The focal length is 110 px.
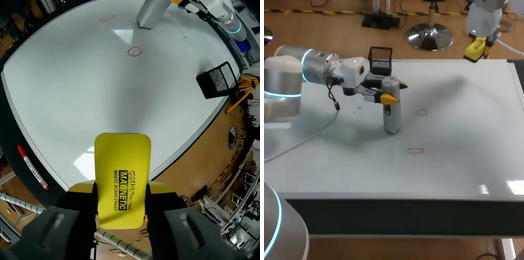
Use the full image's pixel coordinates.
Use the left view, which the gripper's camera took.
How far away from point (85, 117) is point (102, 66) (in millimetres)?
120

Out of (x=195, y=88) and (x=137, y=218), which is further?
(x=195, y=88)

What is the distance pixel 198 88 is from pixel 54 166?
0.431 m

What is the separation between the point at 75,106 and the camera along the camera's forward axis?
22.1cm

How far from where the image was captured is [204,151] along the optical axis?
126.1 cm

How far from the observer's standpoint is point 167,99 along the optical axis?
25.3 cm

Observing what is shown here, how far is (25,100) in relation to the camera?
0.195 m

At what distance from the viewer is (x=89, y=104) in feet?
0.743

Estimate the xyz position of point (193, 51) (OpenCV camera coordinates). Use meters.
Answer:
(0.209, -0.249, 0.259)

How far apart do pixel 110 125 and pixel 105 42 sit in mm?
213

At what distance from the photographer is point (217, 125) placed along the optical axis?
4.199 ft

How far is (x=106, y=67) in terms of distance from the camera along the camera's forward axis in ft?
0.739

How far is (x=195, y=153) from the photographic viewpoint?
1.237m

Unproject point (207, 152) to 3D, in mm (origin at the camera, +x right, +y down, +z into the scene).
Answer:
(1068, 296, 1276)

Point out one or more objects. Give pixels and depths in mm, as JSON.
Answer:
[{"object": "eraser", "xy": [122, 163], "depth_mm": 87}]

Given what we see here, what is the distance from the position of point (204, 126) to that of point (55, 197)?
47.4cm

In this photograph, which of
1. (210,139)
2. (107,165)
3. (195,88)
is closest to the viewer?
(107,165)

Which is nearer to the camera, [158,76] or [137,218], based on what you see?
[137,218]
